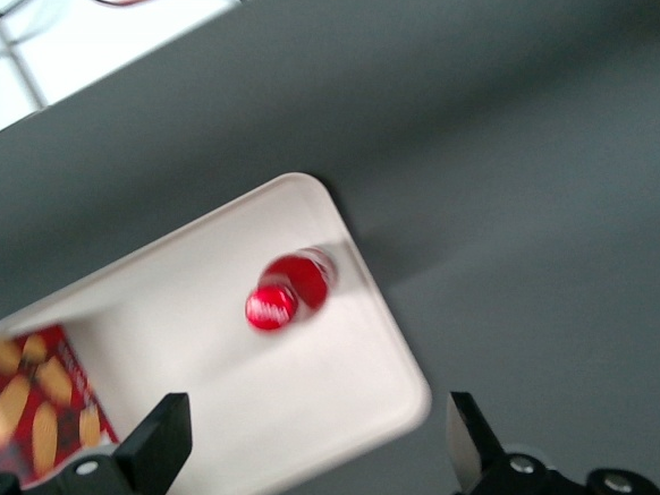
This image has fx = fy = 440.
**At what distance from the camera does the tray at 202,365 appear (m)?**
approximately 0.425 m

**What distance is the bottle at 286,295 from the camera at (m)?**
approximately 0.288 m

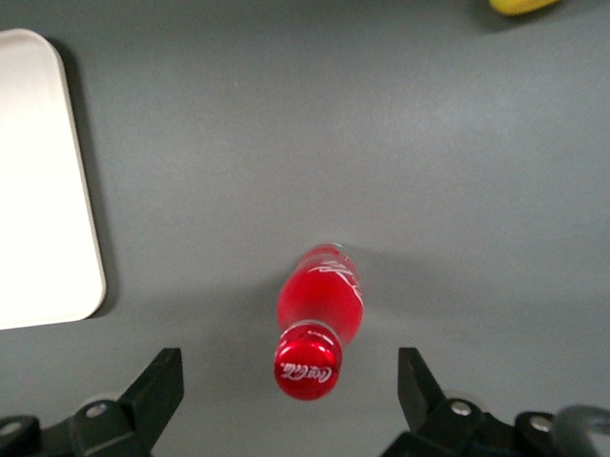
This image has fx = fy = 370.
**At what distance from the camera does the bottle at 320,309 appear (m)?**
approximately 0.175 m

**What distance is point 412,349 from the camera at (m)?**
approximately 0.131 m

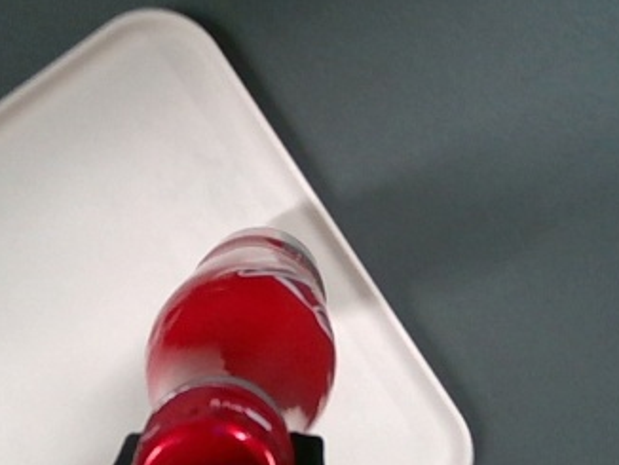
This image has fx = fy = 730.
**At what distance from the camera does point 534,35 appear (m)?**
approximately 0.314 m

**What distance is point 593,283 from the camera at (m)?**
approximately 0.327 m

